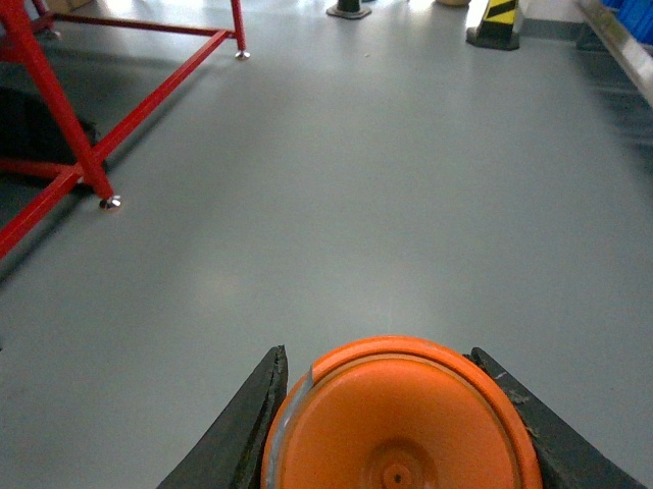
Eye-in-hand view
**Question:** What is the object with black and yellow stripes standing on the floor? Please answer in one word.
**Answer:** Cone

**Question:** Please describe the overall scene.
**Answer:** The photo shows a wide, smooth grey floor in what appears to be an indoor work area. A round orange object sits between dark gripper fingers in the foreground. A red frame stands on the left, and items including a black and yellow marker are visible in the background.

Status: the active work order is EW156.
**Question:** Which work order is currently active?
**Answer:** Work order EW156

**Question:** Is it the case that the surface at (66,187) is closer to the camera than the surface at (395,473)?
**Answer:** Nope.

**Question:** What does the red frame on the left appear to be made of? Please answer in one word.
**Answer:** Metal

